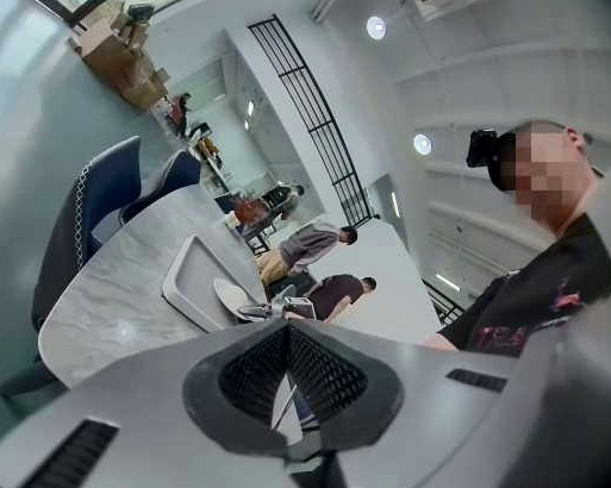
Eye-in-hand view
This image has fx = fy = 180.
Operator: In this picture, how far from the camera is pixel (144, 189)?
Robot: 52 centimeters.
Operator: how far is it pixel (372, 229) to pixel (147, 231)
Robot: 480 centimeters.
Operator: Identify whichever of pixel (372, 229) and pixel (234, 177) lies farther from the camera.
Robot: Pixel (234, 177).
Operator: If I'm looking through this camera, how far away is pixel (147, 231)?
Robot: 31 centimeters.
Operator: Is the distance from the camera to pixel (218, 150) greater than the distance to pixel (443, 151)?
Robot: Yep.
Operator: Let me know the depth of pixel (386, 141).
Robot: 434 centimeters.
